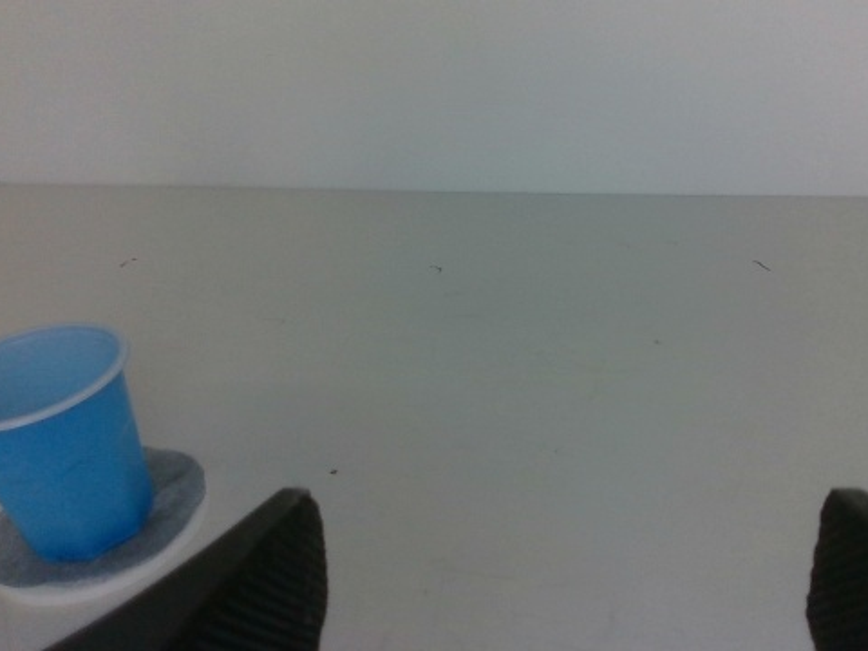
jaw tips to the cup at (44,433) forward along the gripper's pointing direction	0.154 m.
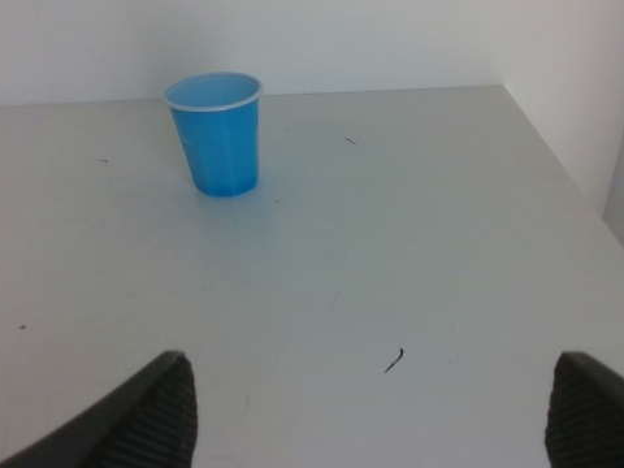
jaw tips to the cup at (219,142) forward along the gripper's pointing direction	0.324 m.
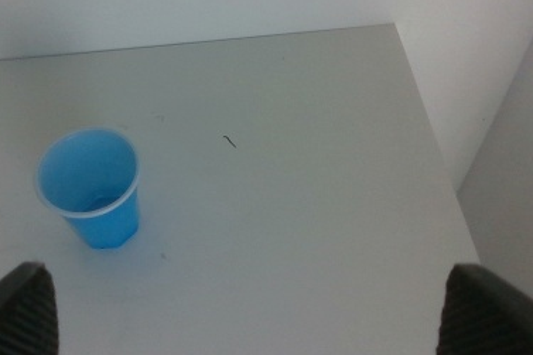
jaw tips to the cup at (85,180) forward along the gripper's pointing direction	0.337 m.
